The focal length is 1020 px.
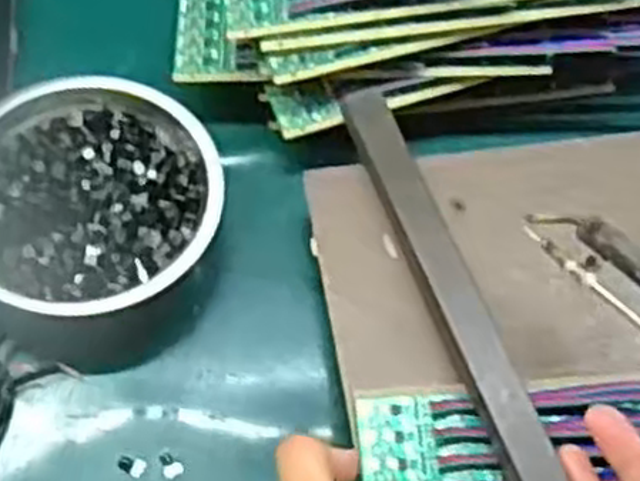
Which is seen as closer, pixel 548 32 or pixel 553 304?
pixel 553 304

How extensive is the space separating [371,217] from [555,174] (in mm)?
94

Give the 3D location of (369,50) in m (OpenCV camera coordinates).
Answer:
(0.025, -0.095, 0.513)

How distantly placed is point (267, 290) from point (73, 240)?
9.6 cm

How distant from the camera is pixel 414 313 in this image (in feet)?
1.536

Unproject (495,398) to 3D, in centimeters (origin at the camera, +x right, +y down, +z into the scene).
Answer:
(7.3, 6.6, 42.5)

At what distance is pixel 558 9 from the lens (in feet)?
1.686

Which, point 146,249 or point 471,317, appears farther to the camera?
point 146,249

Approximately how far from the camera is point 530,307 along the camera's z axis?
0.469m

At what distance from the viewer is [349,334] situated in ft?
1.516

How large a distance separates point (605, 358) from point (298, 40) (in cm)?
21.5

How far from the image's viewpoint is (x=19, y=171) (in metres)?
0.499

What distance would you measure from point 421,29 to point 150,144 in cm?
14.8

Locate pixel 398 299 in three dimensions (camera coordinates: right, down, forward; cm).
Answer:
(3.6, 2.7, 47.1)

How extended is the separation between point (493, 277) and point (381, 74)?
123 millimetres

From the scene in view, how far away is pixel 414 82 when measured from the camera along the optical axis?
52.3 cm

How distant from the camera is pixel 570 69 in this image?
1.856ft

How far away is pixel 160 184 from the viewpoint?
1.655 ft

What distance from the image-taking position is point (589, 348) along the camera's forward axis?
466 millimetres

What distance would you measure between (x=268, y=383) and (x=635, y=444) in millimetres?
171
